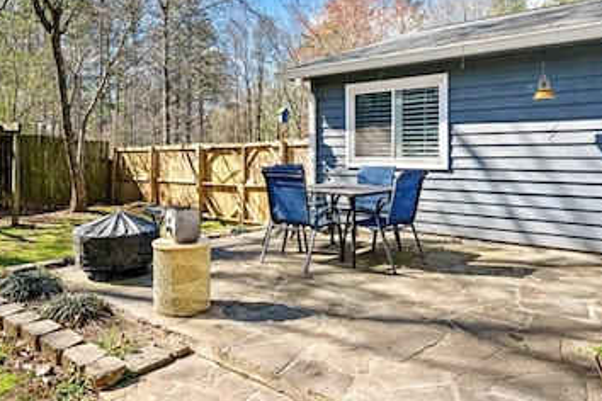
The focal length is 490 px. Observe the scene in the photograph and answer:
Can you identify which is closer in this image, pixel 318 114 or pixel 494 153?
pixel 494 153

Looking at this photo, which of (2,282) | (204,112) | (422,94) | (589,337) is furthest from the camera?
(204,112)

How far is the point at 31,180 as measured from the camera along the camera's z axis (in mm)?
9135

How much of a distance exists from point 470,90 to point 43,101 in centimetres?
921

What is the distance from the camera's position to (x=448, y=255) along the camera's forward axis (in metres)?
5.20

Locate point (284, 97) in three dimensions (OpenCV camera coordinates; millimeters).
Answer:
(-552, -3405, 15822)

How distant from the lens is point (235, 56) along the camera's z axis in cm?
1484

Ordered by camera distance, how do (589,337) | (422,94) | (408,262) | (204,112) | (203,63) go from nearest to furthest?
(589,337) → (408,262) → (422,94) → (203,63) → (204,112)

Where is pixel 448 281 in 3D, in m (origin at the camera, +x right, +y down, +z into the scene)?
(1.20, 0.65, 4.22)

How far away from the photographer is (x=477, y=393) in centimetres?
233

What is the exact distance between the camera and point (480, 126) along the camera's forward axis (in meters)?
5.75

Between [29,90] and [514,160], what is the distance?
959 cm

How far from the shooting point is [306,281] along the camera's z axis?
4.23 meters

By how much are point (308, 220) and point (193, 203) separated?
487cm

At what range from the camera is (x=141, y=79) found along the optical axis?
1361 centimetres

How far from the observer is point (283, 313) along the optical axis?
3.42m

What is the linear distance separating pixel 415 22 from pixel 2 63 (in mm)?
11392

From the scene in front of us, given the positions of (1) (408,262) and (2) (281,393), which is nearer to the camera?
(2) (281,393)

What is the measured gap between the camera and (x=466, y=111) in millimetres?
5810

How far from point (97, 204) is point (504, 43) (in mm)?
8296

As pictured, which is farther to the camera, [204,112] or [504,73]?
[204,112]

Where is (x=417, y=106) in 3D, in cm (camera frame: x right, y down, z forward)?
(146, -122, 623)

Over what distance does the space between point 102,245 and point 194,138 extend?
40.4 ft
